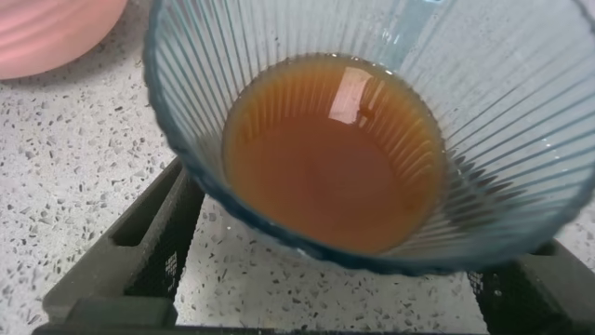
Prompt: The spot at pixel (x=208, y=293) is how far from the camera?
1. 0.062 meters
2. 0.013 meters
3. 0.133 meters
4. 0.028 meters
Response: 3. 0.133 meters

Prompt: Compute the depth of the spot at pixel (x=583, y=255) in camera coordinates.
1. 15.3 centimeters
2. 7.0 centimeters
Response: 1. 15.3 centimeters

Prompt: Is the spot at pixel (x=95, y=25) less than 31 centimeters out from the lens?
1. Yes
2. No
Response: 1. Yes

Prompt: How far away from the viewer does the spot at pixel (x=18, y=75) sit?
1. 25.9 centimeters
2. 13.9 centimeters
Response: 2. 13.9 centimeters

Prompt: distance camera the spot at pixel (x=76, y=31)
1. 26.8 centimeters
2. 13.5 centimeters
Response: 2. 13.5 centimeters

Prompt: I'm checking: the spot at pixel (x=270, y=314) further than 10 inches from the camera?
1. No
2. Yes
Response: 1. No

